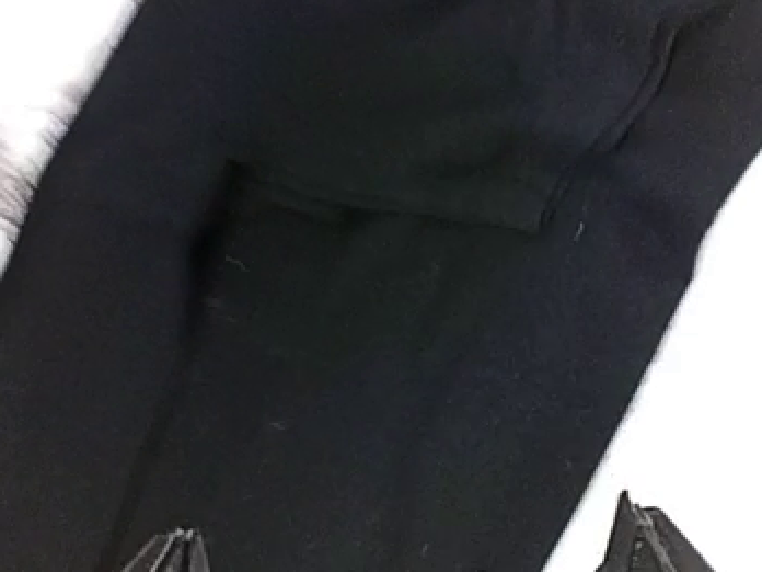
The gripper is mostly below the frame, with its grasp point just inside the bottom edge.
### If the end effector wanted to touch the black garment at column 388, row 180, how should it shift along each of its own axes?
0.2 cm to the right, 3.6 cm down, 19.8 cm forward

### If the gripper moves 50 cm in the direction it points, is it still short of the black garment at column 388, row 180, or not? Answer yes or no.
No

